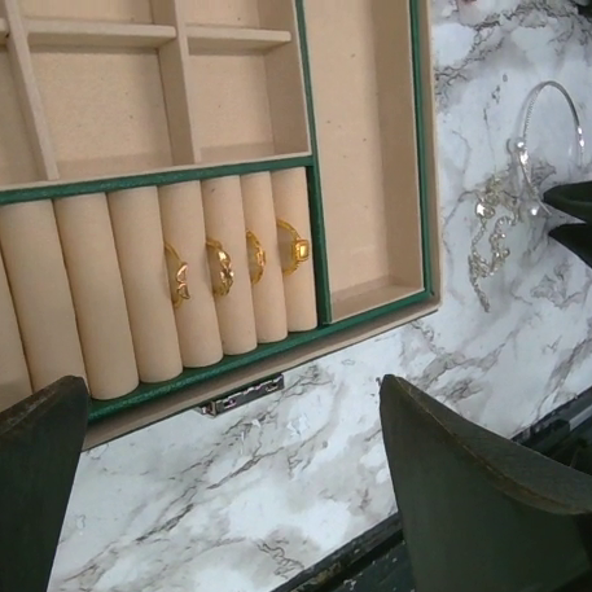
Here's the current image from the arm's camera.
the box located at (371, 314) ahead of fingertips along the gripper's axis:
0.074 m
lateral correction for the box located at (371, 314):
right
